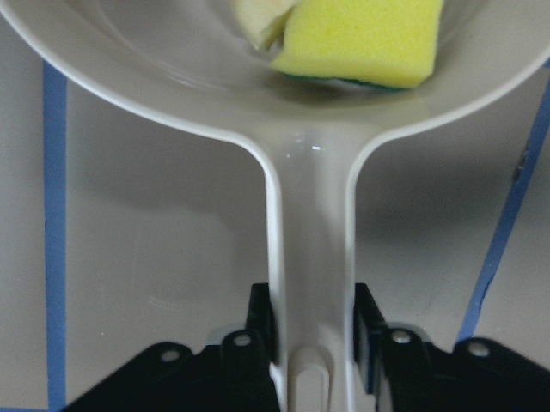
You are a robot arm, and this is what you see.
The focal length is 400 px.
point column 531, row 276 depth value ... 24.3 cm
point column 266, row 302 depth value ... 13.7 cm
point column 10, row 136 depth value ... 18.6 cm
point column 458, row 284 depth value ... 23.8 cm
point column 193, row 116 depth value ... 14.7 cm
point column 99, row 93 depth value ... 13.3 cm
